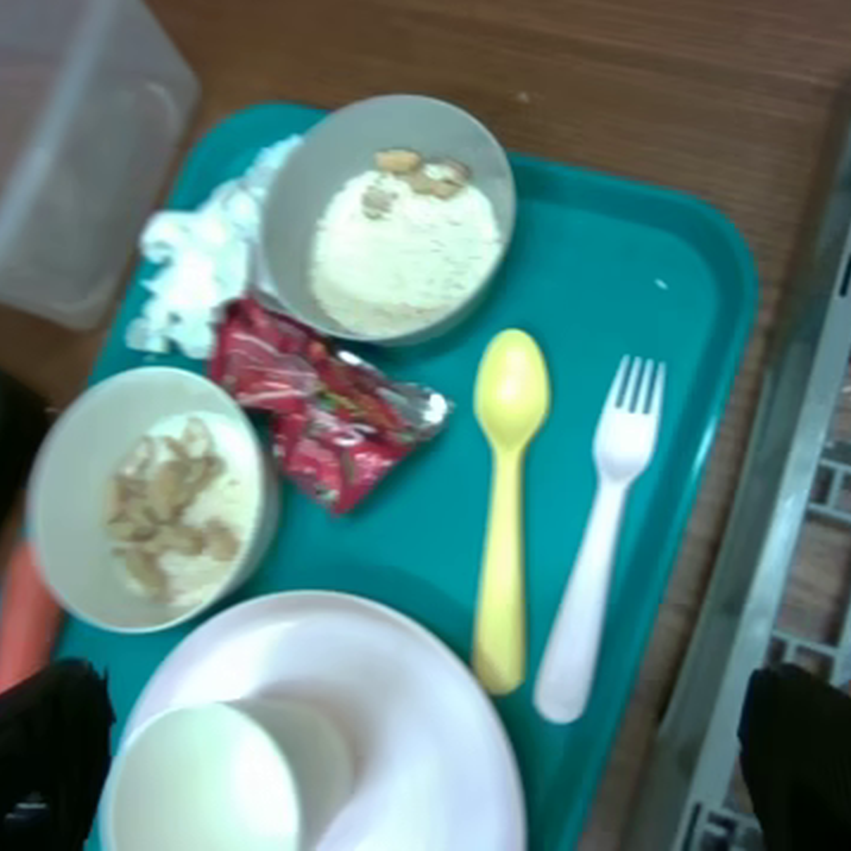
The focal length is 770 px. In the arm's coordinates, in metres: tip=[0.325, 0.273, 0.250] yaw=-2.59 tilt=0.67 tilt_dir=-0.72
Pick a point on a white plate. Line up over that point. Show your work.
White plate: at (322, 650)
Spot straight below the gripper: (555, 619)
Gap right in the picture ≈ -0.104 m
Gap up in the picture ≈ -0.015 m
Picture right, in the arm's axes = (cos(yaw), sin(yaw)) = (cos(-2.59), sin(-2.59)) = (-0.852, -0.524)
Picture up, in the arm's axes = (-sin(yaw), cos(yaw)) = (0.524, -0.852)
Move = gap right × picture right + gap up × picture up = -0.104 × (-0.852, -0.524) + (-0.015) × (0.524, -0.852) = (0.081, 0.067) m
New position = tip + move = (0.325, 0.273) + (0.081, 0.067) = (0.406, 0.340) m
Length of the move = √(0.081² + 0.067²) = 0.105 m
Lined up already (within 0.02 m)? 0.105 ≥ 0.02, so no
